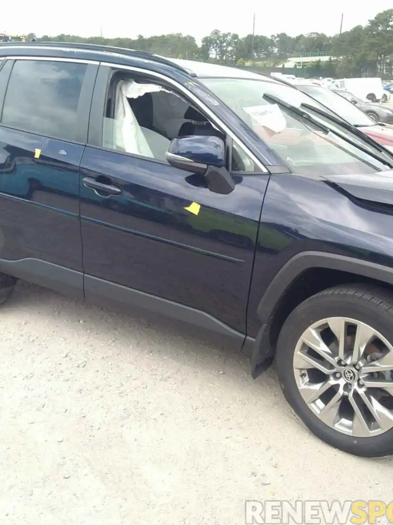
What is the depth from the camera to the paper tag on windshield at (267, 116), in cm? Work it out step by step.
Edge pixels: (244, 111), (281, 111)
True size across the view ≈ 21.8 cm
Apparent size = 281 - 244 = 37 px
Focal length ≈ 570 px
Depth = focal length * true size / apparent size = 570 * 21.8 / 37 = 335.8 cm
